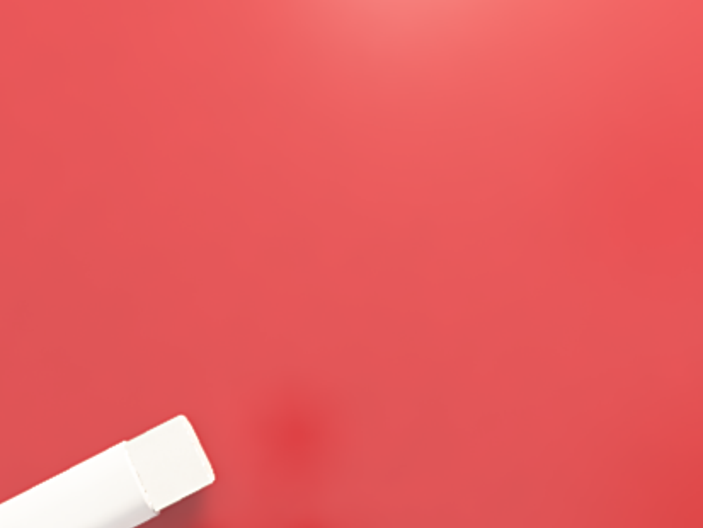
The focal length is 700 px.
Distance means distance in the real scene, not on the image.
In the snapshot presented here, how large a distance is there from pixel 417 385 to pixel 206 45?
5.06 inches

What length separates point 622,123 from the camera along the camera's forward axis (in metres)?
0.236

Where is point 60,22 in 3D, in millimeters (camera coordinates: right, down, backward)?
(-96, -79, -229)

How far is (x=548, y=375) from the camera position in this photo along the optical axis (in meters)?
0.215

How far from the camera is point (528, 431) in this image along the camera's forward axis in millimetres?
210

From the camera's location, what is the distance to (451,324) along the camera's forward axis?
216 millimetres

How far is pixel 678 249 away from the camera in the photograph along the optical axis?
0.227 m

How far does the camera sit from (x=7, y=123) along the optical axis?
0.722ft

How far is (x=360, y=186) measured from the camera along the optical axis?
224 mm

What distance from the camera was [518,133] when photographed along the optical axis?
23.2 centimetres

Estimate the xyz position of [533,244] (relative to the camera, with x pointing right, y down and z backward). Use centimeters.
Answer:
(5.6, -0.6, -22.4)

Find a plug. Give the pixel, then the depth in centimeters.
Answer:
(101, 498), 18.1 centimeters
